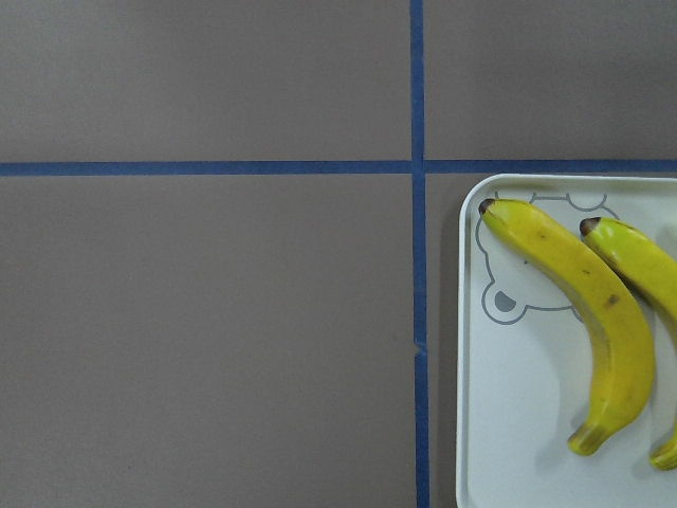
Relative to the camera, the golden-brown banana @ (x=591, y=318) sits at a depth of 351 mm.
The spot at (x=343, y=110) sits 369 mm from the camera.
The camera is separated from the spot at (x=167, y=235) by 365 mm.
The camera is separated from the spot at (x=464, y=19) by 372 mm.
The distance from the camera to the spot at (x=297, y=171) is 368 mm.
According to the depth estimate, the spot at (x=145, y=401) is 361 mm from the camera.
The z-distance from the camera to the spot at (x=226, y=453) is 361 mm.
